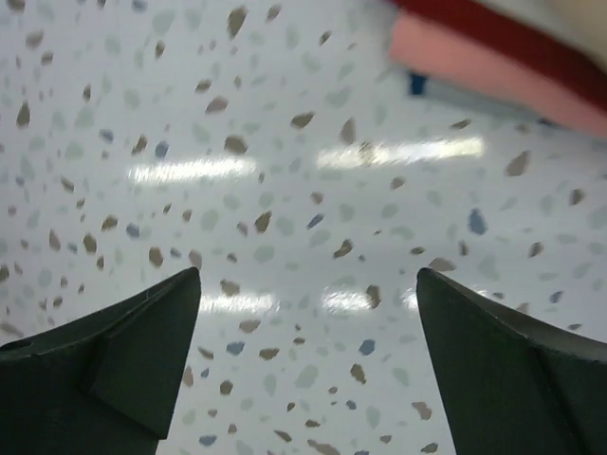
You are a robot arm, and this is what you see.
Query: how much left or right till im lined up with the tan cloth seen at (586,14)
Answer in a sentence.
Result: Centering the tool tip on the tan cloth seen at (586,14) calls for a sideways translation of 5.2 inches right.
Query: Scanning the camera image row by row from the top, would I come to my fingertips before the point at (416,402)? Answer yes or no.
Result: Yes.
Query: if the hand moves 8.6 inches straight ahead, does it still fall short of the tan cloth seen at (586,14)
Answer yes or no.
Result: No.
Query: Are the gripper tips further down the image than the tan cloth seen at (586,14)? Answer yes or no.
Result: Yes.
